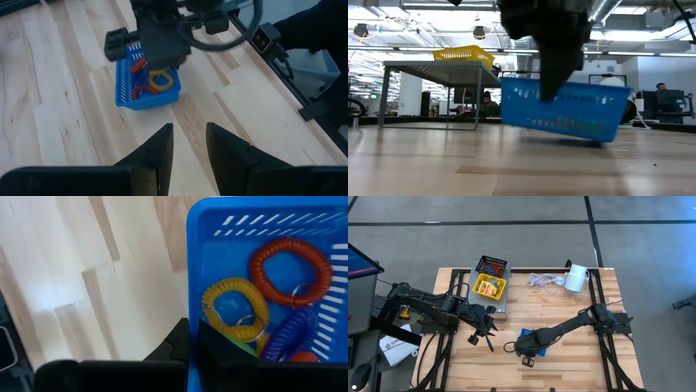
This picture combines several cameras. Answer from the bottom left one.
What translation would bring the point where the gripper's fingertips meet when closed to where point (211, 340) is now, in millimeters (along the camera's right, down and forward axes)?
(5, 0, -36)

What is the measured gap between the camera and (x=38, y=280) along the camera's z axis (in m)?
0.18

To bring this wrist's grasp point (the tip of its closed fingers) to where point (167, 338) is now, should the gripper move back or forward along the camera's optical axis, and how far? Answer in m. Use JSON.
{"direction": "back", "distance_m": 0.033}

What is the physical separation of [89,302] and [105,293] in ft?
0.07

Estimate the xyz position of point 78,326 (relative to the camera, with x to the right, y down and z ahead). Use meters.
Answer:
(-0.097, 0.032, 0.179)

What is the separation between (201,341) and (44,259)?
0.18 m

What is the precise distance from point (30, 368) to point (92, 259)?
148mm

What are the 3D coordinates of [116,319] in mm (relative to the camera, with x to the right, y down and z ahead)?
(-56, 23, 170)

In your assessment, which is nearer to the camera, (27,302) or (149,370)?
(149,370)

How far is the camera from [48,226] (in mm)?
166

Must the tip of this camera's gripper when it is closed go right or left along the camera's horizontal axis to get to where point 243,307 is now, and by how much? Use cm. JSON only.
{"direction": "right", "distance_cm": 4.7}

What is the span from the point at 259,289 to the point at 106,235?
0.456ft

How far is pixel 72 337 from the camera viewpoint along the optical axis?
18.2 cm

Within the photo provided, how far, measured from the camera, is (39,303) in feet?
0.60

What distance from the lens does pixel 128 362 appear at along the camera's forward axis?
34 mm

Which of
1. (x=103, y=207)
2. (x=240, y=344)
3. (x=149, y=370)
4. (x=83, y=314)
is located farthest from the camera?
(x=83, y=314)

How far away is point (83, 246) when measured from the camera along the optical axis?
0.536ft

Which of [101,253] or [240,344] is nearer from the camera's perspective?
[240,344]

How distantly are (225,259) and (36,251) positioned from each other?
0.592 ft

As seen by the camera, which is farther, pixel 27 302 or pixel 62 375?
pixel 27 302

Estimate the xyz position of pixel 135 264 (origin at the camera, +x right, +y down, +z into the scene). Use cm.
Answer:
(-3.5, -2.7, 15.8)

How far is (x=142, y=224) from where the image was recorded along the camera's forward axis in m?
0.15

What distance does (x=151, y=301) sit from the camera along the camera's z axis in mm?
162

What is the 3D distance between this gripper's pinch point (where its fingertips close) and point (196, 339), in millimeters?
23

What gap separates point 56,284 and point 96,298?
0.04 metres

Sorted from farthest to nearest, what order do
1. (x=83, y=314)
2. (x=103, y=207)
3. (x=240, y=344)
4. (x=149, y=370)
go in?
1. (x=83, y=314)
2. (x=103, y=207)
3. (x=240, y=344)
4. (x=149, y=370)

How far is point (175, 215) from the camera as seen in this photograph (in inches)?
5.74
